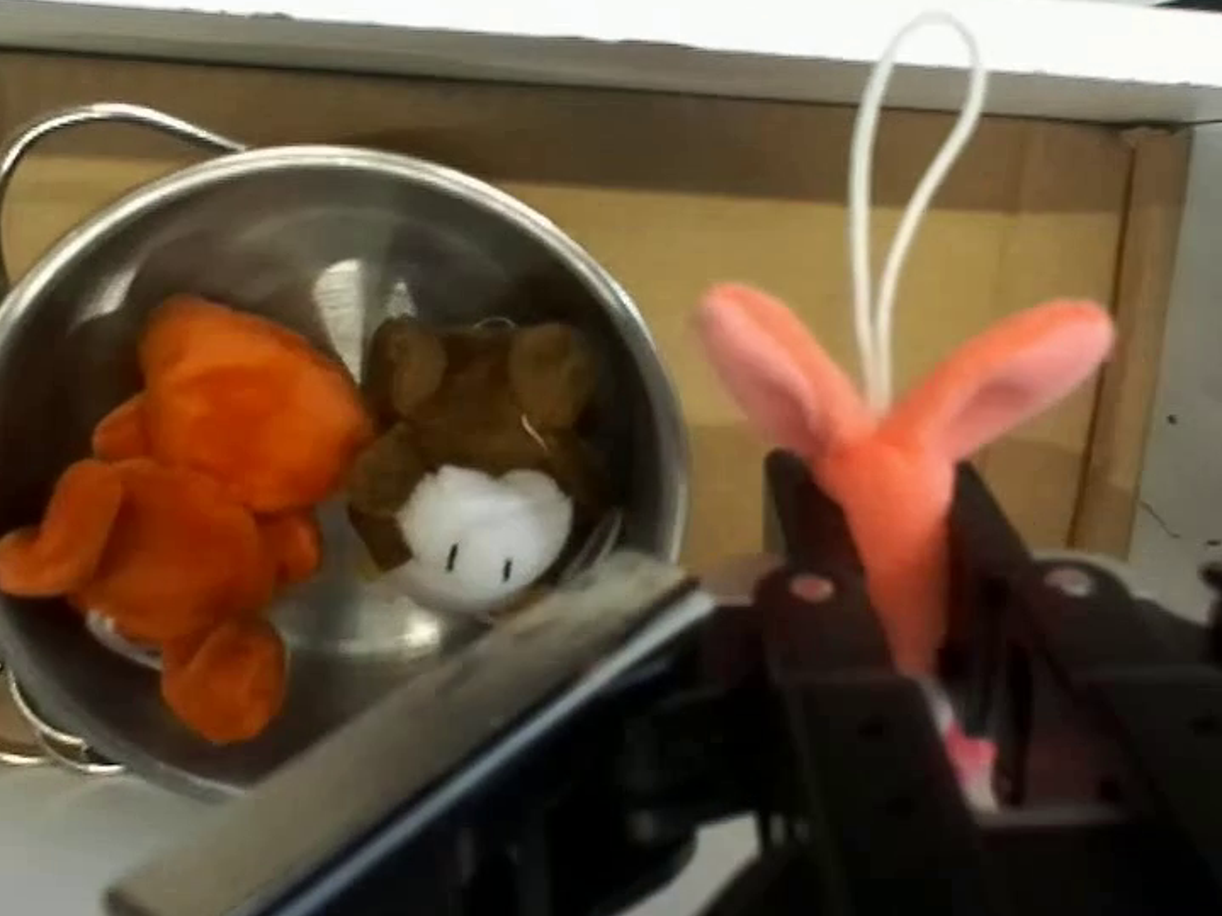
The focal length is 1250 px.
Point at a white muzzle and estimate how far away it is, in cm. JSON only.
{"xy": [485, 529], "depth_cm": 23.1}
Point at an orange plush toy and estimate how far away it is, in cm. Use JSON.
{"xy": [221, 473], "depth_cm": 22.2}
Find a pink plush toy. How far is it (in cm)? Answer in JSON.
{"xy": [894, 524], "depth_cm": 14.5}
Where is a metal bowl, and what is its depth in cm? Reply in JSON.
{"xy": [272, 233], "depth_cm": 23.7}
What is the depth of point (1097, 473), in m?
0.28
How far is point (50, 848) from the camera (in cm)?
22.8
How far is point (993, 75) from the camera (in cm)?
20.0
